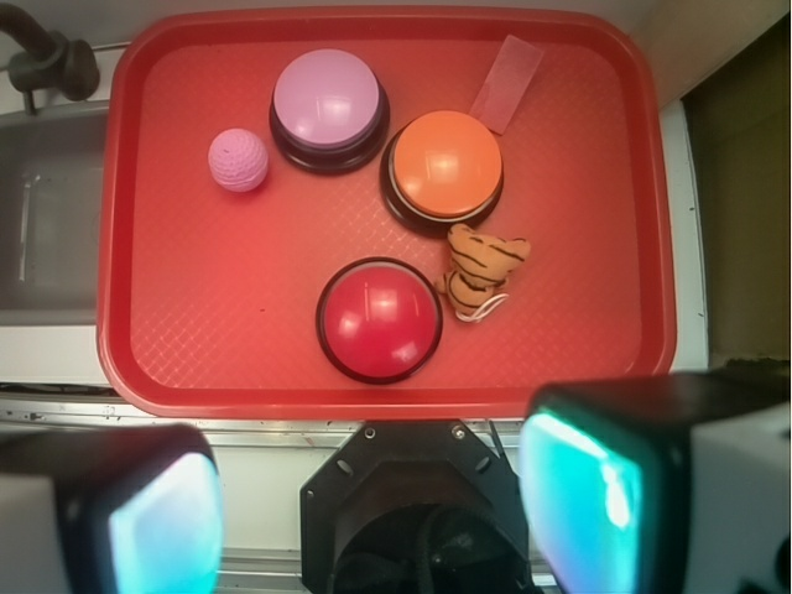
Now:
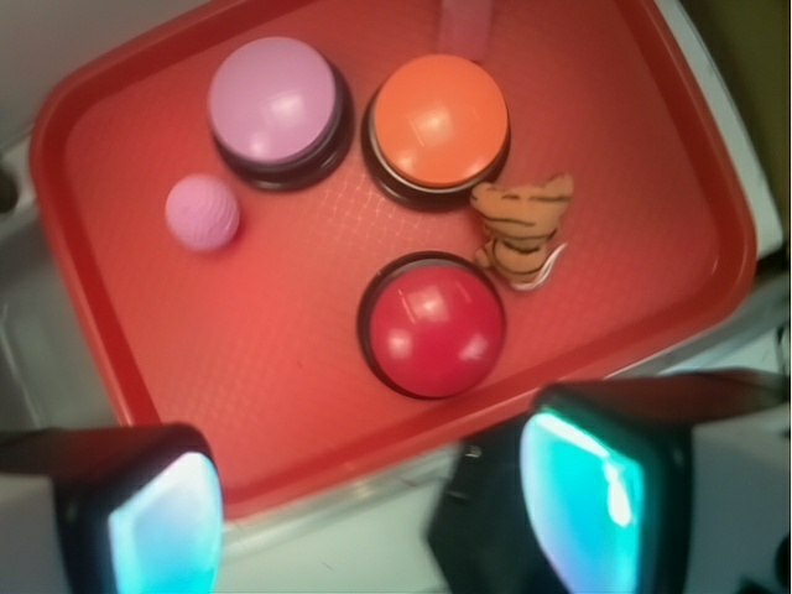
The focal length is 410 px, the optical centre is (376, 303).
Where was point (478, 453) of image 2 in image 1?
[373, 437]
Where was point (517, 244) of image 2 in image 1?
[469, 279]
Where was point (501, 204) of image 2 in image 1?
[467, 243]
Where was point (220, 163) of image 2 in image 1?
[267, 131]
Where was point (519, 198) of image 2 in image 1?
[482, 242]
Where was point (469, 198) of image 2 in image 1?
[447, 232]
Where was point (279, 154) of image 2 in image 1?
[314, 139]
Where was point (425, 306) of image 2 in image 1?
[381, 303]
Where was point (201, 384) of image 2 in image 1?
[177, 295]
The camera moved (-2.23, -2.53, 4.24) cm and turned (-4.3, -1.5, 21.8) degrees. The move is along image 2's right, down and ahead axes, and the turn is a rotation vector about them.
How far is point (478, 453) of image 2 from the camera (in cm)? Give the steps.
Same point in image 1: (373, 437)
Lens distortion: small
Corrected for the turn = (373, 437) rotated by (4.3, 1.5, -21.8) degrees = (427, 394)
Shift in y = 394 - 453 = -59 px
Pixels from centre = 394 - 303 = 91 px
Depth = (focal length * move down - pixels from centre * move ahead) / shift = (410 * (-2.53) - 91 * 4.24) / (-59) = (-1037.3 - 385.84) / (-59) = -1423.14 / (-59) = 24.1 cm
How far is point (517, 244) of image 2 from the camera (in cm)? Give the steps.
Same point in image 1: (469, 279)
Lens distortion: small
Corrected for the turn = (469, 279) rotated by (4.3, 1.5, -21.8) degrees = (459, 213)
Shift in x = 459 - 517 = -58 px
Pixels from centre = 459 - 376 = 83 px
Depth = (focal length * move right - pixels from centre * move ahead) / shift = (410 * (-2.23) - 83 * 4.24) / (-58) = (-914.3 - 351.92) / (-58) = -1266.22 / (-58) = 21.8 cm
